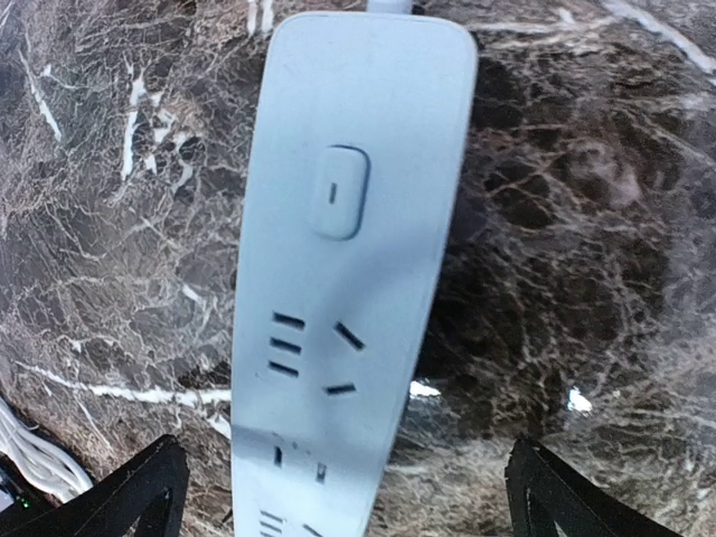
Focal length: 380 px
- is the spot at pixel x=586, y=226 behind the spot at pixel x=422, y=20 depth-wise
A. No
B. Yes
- B.
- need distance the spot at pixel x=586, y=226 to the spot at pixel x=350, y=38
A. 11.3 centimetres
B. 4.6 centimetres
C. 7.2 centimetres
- C.
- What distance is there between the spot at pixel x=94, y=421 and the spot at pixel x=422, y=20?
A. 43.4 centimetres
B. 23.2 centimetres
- B.
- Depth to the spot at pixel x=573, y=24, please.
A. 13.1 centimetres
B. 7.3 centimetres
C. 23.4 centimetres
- B.
